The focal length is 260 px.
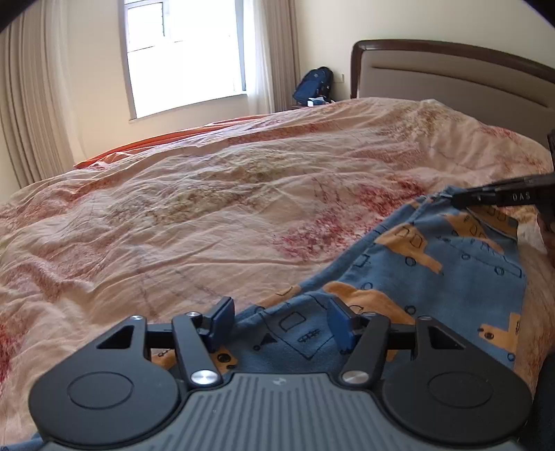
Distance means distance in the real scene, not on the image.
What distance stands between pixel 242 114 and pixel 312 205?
107.36 inches

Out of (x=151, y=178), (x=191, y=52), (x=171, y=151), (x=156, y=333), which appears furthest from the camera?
(x=191, y=52)

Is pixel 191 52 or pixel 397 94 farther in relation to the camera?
pixel 191 52

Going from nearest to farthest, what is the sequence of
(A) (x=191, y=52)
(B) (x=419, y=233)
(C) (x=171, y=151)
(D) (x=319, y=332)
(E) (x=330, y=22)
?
(D) (x=319, y=332)
(B) (x=419, y=233)
(C) (x=171, y=151)
(E) (x=330, y=22)
(A) (x=191, y=52)

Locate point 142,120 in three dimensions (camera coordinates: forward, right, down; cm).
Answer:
(207.2, -135.3, -118.5)

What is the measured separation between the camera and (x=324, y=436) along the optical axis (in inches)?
1.59

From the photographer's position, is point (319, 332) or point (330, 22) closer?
point (319, 332)

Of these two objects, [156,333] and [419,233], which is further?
[419,233]

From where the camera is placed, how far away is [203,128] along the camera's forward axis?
116.9 cm

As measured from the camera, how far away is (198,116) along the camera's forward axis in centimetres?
237.2

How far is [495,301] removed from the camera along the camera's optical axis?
153 mm

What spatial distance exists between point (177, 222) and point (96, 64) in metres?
2.616

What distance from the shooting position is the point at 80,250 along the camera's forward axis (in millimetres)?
244

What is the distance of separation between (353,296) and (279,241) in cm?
10.0

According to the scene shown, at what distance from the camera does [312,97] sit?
7.040 feet

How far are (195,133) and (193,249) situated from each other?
43.68 inches

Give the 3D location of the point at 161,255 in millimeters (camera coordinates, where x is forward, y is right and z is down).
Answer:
(223, -111, 14)

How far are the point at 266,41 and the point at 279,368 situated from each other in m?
2.946

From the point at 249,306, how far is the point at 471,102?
158.8cm

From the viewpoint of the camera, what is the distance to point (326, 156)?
403mm

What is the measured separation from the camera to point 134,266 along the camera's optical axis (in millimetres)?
210

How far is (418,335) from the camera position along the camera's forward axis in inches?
3.03

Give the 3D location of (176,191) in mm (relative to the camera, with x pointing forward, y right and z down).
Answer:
(324, -140, -67)
